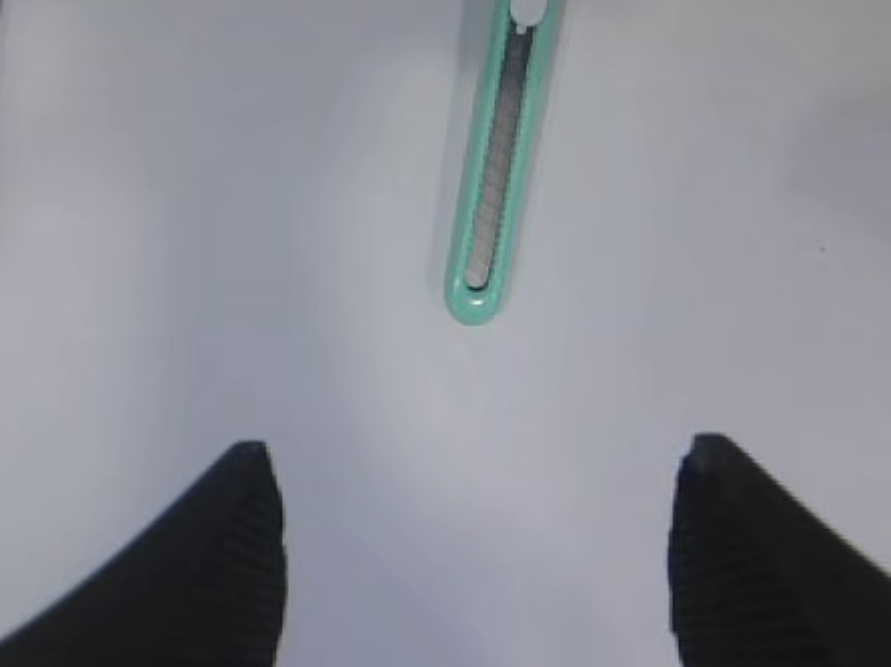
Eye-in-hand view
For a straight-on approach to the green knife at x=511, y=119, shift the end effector 1.3 cm right and 0.0 cm up.
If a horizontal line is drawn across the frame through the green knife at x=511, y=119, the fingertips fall below it.
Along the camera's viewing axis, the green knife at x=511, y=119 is 26.0 cm out.
